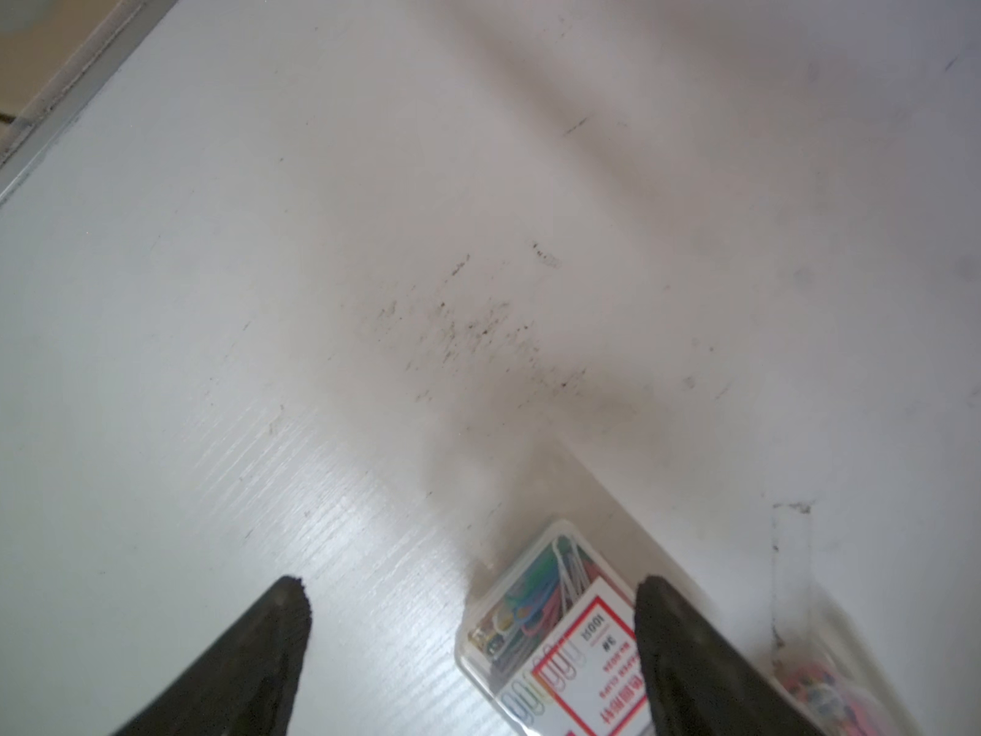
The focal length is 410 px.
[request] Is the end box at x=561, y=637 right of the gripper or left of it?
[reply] Right
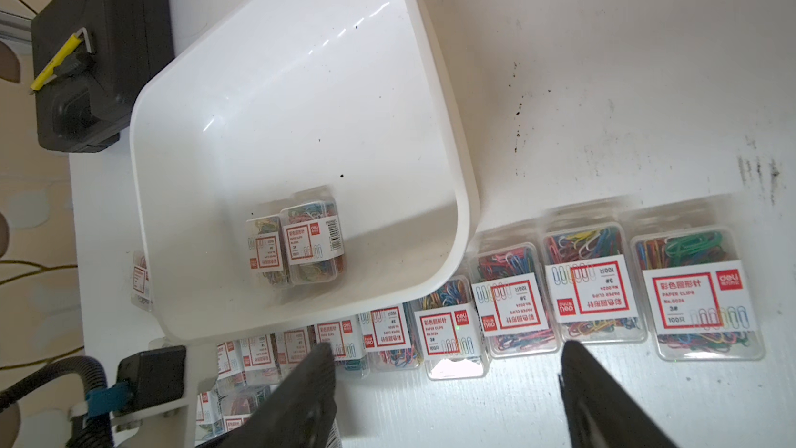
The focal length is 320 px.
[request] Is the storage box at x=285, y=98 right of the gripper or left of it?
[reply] Left
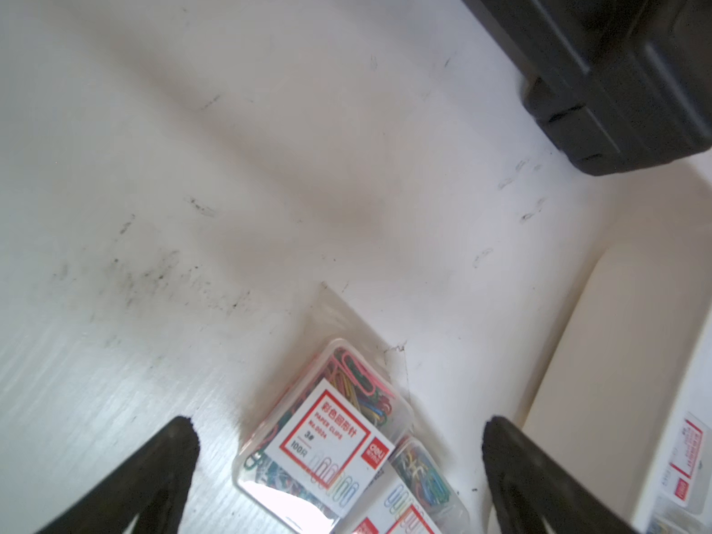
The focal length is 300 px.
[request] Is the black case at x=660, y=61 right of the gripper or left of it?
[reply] Right
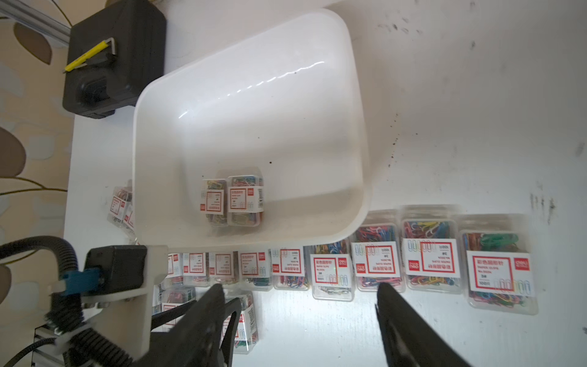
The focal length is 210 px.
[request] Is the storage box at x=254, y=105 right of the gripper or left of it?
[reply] Left
